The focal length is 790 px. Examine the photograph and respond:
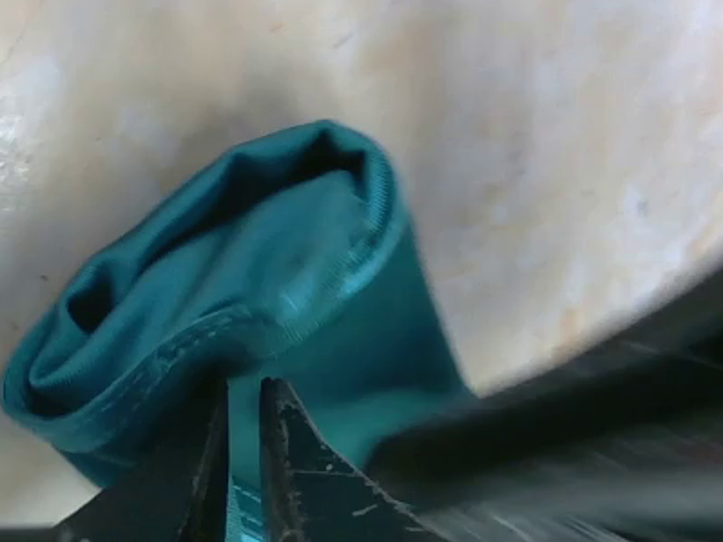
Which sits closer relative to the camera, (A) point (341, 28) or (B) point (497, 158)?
(A) point (341, 28)

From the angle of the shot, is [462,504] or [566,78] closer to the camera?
[462,504]

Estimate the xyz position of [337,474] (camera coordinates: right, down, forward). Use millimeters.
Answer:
(-3, 25, 98)

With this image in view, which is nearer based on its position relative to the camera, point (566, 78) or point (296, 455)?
point (296, 455)

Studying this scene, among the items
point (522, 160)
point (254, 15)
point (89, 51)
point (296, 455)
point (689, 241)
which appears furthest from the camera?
point (689, 241)

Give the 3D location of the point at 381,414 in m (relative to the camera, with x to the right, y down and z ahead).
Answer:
(0.004, 0.033, 0.181)

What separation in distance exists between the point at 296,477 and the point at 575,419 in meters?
0.074

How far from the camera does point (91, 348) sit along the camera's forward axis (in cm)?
11.8

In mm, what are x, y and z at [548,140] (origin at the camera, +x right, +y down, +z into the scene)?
(52, -37, 236)

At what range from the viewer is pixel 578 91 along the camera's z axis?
24.3 centimetres

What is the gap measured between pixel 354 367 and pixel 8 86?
92 millimetres

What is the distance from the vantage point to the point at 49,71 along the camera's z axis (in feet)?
0.383

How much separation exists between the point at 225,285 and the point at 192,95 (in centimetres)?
3.6

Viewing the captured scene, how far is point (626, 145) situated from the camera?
274 millimetres

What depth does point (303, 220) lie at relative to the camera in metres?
0.140

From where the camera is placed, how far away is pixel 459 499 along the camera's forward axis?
0.147 m

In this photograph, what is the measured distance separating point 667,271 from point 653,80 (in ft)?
0.277

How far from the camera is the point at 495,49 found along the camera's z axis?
8.10 inches

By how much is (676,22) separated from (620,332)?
0.163 metres

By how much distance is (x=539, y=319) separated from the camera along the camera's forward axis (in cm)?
25.9

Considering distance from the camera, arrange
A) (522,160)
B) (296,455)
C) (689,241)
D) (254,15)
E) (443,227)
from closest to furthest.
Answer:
(296,455) → (254,15) → (443,227) → (522,160) → (689,241)

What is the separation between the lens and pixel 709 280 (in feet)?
0.528

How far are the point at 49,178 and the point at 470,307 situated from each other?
134 mm
